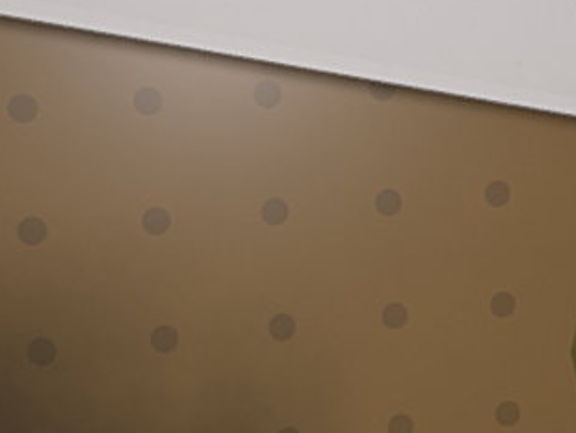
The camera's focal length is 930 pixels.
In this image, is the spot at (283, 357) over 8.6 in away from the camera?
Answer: yes
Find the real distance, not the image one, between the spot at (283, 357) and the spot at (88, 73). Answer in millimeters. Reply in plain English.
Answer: The distance from the spot at (283, 357) to the spot at (88, 73) is 133 mm.
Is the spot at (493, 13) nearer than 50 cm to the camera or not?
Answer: yes
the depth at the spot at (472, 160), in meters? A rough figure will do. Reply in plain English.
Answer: The spot at (472, 160) is at a depth of 0.37 m.
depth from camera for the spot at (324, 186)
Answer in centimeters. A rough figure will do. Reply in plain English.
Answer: The spot at (324, 186) appears at a camera distance of 37 cm.
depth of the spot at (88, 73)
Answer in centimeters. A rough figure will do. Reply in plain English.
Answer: The estimated depth of the spot at (88, 73) from the camera is 35 cm.
